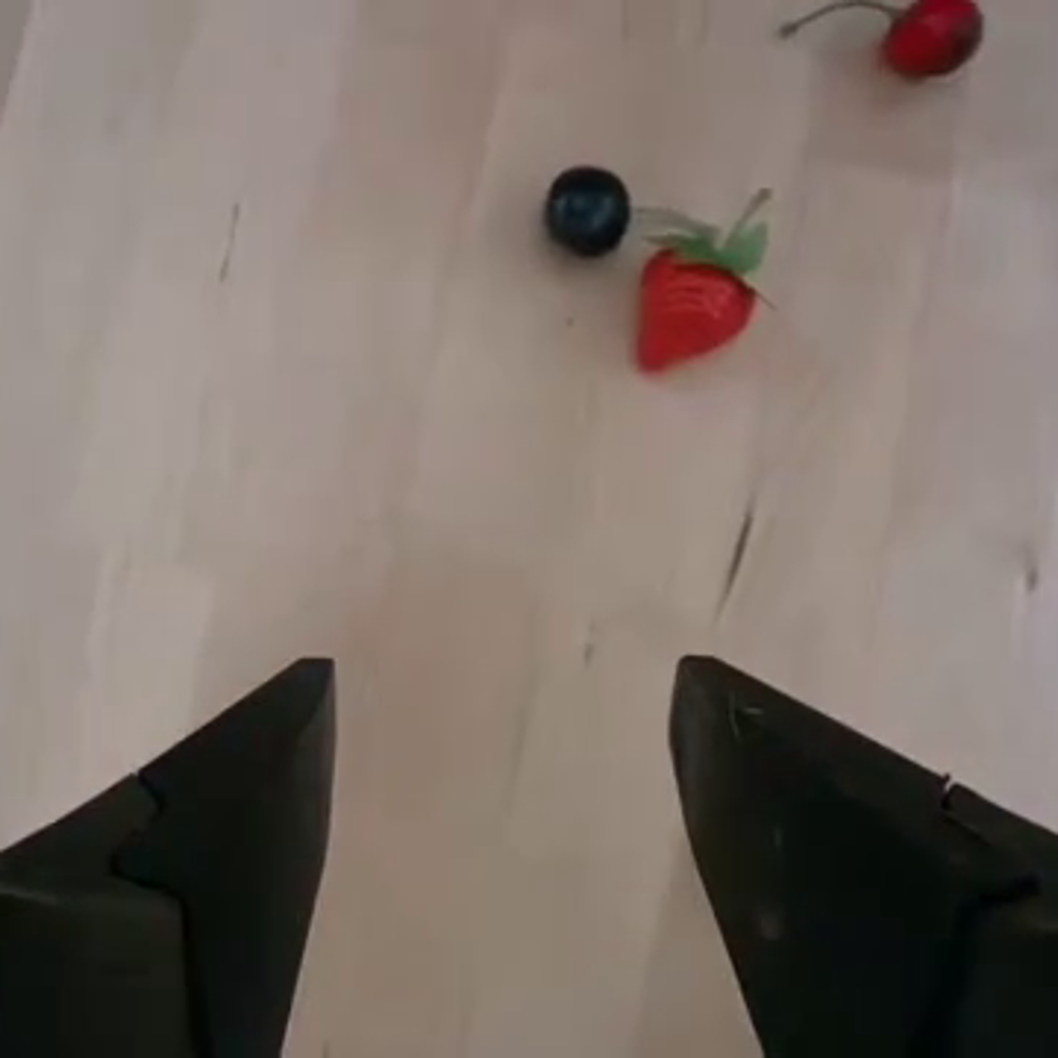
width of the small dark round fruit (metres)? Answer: 0.024 m
